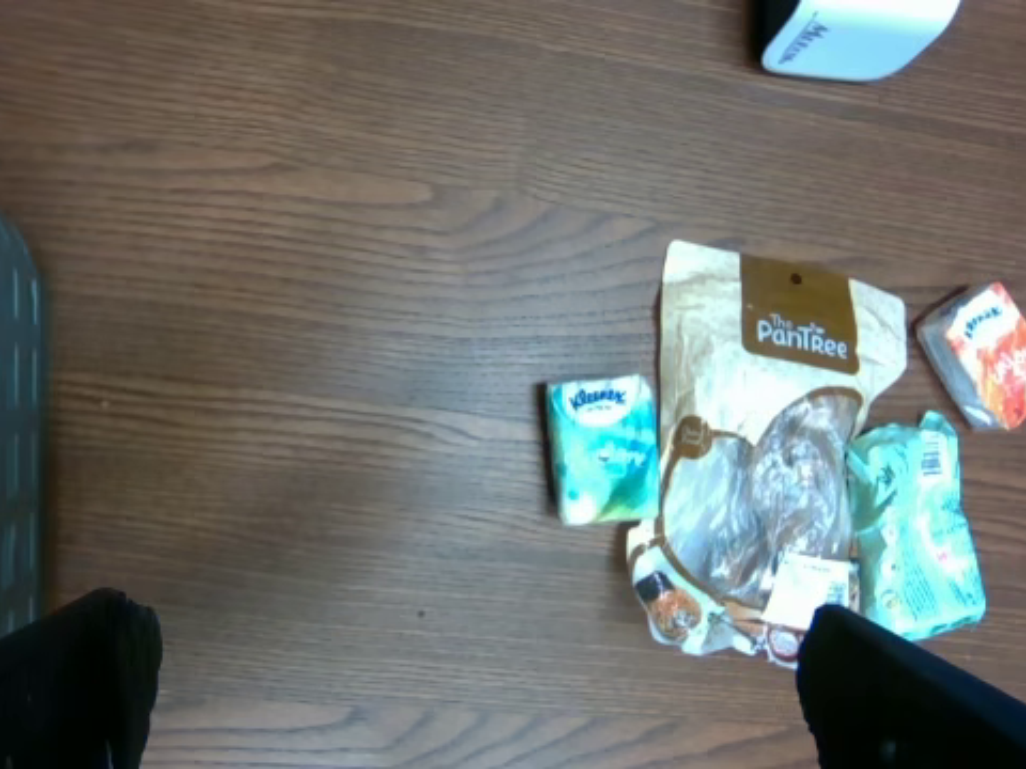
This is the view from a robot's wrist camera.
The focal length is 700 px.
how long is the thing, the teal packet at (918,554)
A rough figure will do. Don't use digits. one hundred nineteen millimetres
